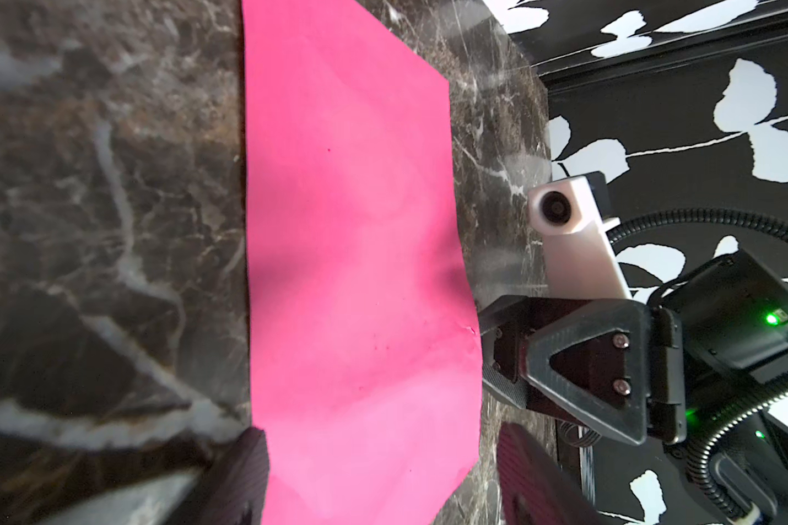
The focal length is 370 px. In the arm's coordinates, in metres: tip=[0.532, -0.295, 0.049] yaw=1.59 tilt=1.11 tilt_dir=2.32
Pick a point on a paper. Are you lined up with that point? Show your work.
Paper: pixel (366, 348)
Going straight down, the gripper lands at: (299, 421)
Offset right in the picture ≈ 0.032 m
Offset up in the picture ≈ 0.016 m
Picture right, in the arm's axes = (cos(yaw), sin(yaw)) = (cos(1.59), sin(1.59)) = (-0.019, 1.000)
Picture up, in the arm's axes = (-sin(yaw), cos(yaw)) = (-1.000, -0.019)
Move = offset right × picture right + offset up × picture up = 0.032 × (-0.019, 1.000) + 0.016 × (-1.000, -0.019) = (-0.017, 0.032) m
New position = tip + move = (0.532, -0.295) + (-0.017, 0.032) = (0.515, -0.263) m
Length of the move = √((-0.017)² + 0.032²) = 0.036 m
Lined up (within 0.02 m)? 0.036 ≥ 0.02, so no
